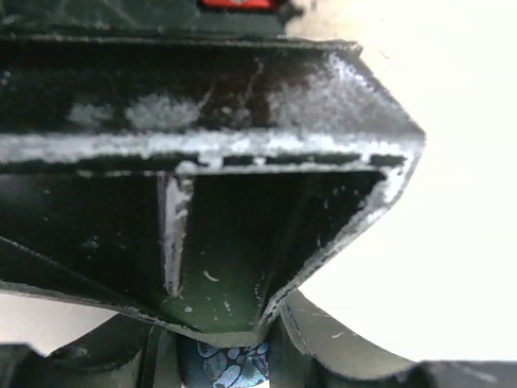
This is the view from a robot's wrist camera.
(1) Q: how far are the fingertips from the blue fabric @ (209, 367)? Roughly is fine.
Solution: 0.04 metres
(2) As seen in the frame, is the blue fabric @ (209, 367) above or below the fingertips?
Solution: below
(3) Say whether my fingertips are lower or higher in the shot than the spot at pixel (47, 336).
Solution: higher
